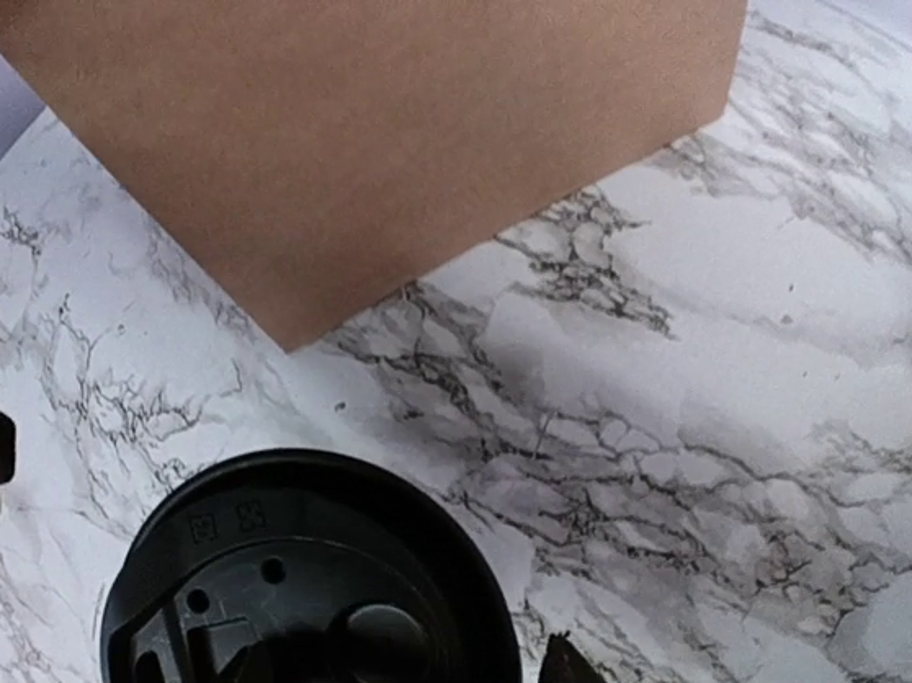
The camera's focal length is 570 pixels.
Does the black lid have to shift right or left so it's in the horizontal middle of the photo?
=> right
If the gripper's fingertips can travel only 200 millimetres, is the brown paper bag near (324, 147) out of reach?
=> Nope.
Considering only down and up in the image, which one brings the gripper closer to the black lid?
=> up
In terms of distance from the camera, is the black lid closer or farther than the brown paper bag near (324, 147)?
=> closer
